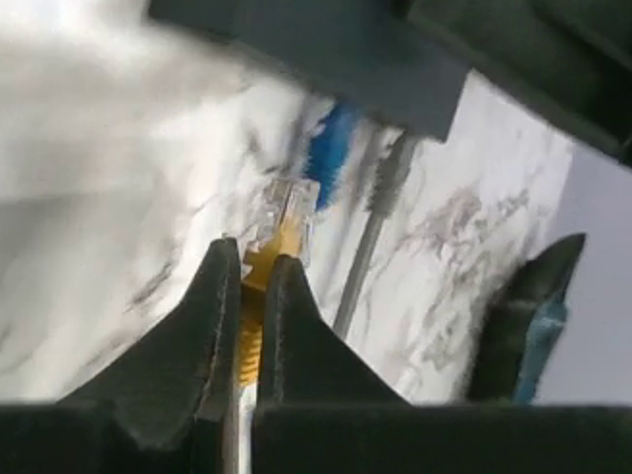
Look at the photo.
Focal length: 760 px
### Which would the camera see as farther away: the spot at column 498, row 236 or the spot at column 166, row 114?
the spot at column 498, row 236

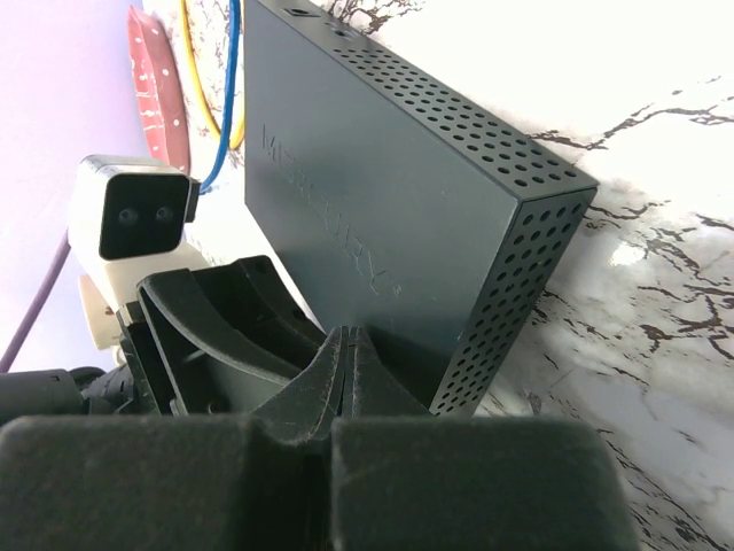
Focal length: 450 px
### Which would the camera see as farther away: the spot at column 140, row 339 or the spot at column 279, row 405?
the spot at column 140, row 339

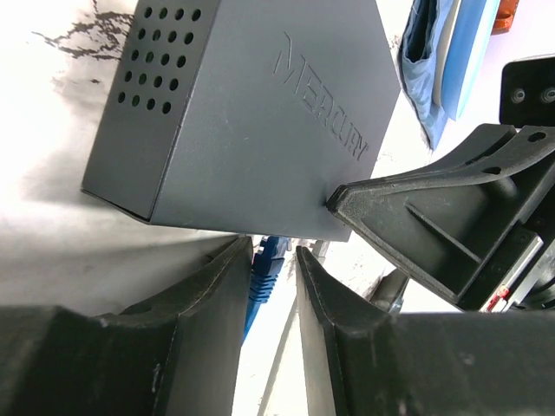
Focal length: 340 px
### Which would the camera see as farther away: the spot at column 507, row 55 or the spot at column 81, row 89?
the spot at column 507, row 55

